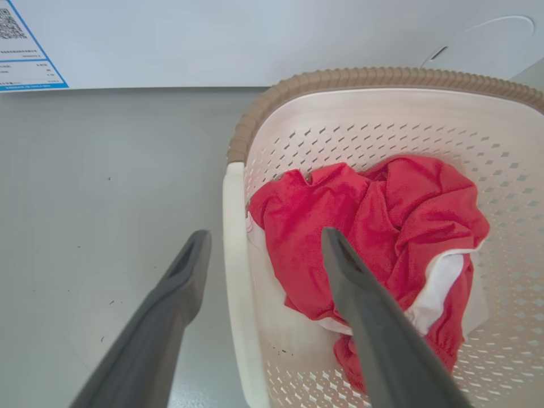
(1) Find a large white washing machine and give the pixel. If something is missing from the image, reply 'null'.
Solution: [249, 39]
